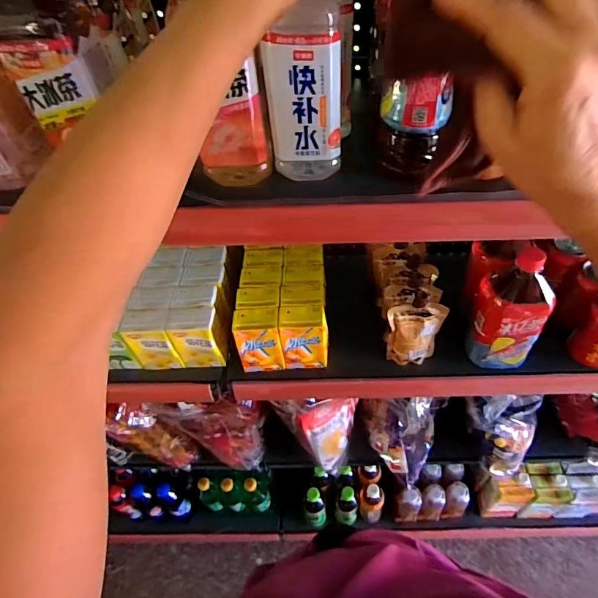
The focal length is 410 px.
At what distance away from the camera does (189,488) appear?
4.316ft

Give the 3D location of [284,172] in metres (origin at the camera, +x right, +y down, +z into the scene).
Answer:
(-0.014, -0.128, 0.407)

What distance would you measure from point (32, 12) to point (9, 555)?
0.35 m

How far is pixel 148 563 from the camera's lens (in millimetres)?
1638

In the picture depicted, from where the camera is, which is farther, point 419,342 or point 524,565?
point 524,565

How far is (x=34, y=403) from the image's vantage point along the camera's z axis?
8.28 inches

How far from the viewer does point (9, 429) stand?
20.3cm

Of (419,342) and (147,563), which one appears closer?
(419,342)

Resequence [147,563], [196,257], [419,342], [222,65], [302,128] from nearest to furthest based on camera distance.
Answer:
[222,65] < [302,128] < [419,342] < [196,257] < [147,563]

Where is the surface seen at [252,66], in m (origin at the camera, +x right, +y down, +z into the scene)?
(-0.037, -0.192, 0.330)

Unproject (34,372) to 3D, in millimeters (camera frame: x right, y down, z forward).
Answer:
(-127, 34, 213)

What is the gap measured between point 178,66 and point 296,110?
0.531 feet

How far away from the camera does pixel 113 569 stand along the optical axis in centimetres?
163.1

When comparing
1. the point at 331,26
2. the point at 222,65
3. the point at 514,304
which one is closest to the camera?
the point at 222,65

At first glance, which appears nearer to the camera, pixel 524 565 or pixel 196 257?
pixel 196 257

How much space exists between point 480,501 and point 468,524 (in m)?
0.09

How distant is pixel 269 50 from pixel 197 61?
0.14 m

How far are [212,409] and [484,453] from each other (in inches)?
22.83

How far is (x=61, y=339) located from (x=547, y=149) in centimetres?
27.2

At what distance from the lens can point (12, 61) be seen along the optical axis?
0.33 metres

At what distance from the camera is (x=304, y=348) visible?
0.64m

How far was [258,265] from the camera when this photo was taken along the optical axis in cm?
68.4

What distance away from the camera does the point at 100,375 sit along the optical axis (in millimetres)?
256
